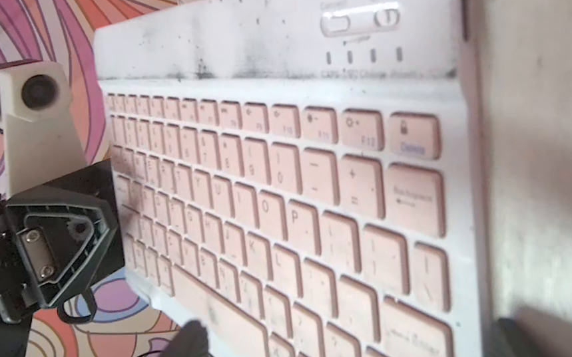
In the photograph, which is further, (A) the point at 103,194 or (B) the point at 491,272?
(A) the point at 103,194

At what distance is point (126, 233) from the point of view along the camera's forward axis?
32.1 centimetres

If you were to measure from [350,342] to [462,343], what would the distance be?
0.040 meters

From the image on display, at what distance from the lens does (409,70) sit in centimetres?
9.8

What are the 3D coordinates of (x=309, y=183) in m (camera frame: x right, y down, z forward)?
(0.008, 0.001, 0.139)

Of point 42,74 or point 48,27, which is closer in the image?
point 42,74

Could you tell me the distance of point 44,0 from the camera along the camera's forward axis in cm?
64.6

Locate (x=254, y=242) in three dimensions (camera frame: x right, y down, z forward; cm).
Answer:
(-1.0, 2.1, 17.6)

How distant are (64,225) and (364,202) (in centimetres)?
24.6

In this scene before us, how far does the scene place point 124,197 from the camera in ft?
1.030

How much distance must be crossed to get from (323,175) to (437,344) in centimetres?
5.0

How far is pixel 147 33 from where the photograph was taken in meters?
0.237

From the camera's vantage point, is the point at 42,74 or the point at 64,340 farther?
the point at 64,340

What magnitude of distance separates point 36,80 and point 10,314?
0.136m

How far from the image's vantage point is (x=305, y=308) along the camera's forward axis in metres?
0.157

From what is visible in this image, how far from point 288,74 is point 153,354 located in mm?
845

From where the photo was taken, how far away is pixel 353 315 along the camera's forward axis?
0.134 m

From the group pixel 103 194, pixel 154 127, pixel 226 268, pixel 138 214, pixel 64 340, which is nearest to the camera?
pixel 226 268

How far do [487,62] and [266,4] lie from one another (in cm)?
7.7

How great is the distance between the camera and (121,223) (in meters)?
0.330

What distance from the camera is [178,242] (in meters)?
0.244

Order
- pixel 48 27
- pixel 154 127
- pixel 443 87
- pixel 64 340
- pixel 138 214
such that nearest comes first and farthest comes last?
pixel 443 87
pixel 154 127
pixel 138 214
pixel 48 27
pixel 64 340

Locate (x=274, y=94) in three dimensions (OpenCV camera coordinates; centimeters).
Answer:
(-0.3, -2.7, 14.7)
